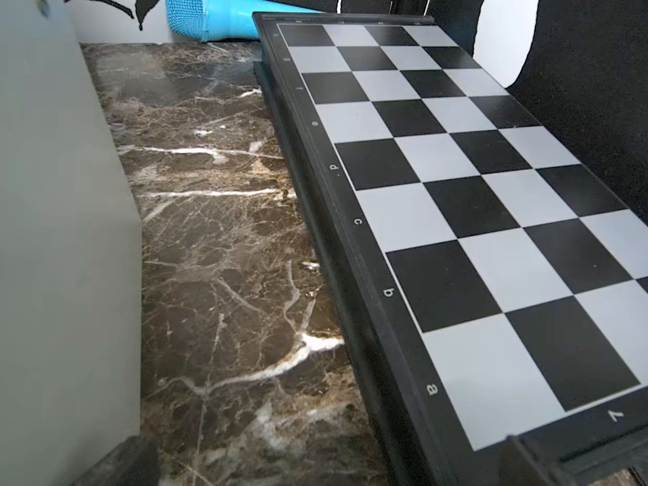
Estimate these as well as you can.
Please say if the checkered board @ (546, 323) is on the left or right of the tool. right
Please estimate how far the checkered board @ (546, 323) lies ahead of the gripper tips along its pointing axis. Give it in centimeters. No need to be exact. 6
